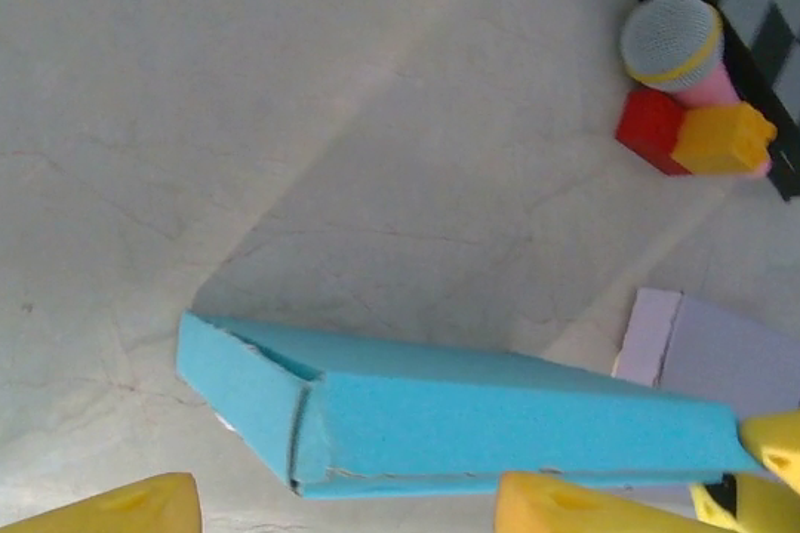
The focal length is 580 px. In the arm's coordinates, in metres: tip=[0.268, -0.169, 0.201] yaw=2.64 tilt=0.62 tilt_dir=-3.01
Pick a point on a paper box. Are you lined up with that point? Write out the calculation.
Paper box: pixel (348, 415)
Spot straight below the gripper: (132, 330)
Offset right in the image ≈ 0.025 m
Offset up in the image ≈ -0.002 m
Image right, in the arm's axes = (cos(yaw), sin(yaw)) = (cos(2.64), sin(2.64)) = (-0.877, 0.481)
Image up, in the arm's axes = (-sin(yaw), cos(yaw)) = (-0.481, -0.877)
Move = offset right × image right + offset up × image up = 0.025 × (-0.877, 0.481) + (-0.002) × (-0.481, -0.877) = (-0.021, 0.014) m
Target = tip + move = (0.268, -0.169) + (-0.021, 0.014) = (0.247, -0.155) m
Distance to move = √((-0.021)² + 0.014²) = 0.025 m
Lined up (within 0.02 m)? 0.025 ≥ 0.02, so no
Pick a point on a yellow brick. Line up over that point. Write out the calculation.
Yellow brick: pixel (722, 139)
Spot straight below the gripper: (132, 330)
Offset right in the image ≈ 0.328 m
Offset up in the image ≈ 0.094 m
Image right, in the arm's axes = (cos(yaw), sin(yaw)) = (cos(2.64), sin(2.64)) = (-0.877, 0.481)
Image up, in the arm's axes = (-sin(yaw), cos(yaw)) = (-0.481, -0.877)
Move = offset right × image right + offset up × image up = 0.328 × (-0.877, 0.481) + 0.094 × (-0.481, -0.877) = (-0.333, 0.075) m
Target = tip + move = (0.268, -0.169) + (-0.333, 0.075) = (-0.065, -0.094) m
Distance to move = √((-0.333)² + 0.075²) = 0.341 m
Lined up before moving (within 0.02 m)? 0.341 ≥ 0.02, so no
